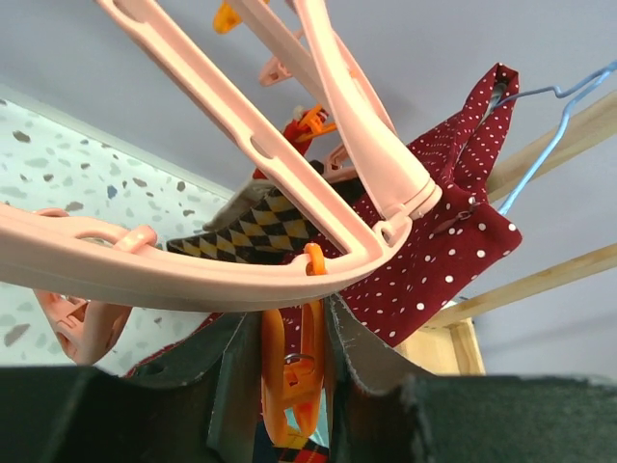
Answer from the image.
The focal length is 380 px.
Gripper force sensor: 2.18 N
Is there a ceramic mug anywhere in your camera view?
No, there is no ceramic mug in view.
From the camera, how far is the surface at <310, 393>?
~12.4 cm
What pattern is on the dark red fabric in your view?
Small white polka dots
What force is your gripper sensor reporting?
My gripper force sensor is reporting 2.18 N.
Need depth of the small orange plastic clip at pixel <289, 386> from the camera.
~12.4 cm
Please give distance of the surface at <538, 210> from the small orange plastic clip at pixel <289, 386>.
~67.9 cm
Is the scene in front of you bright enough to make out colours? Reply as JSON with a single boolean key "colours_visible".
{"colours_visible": true}
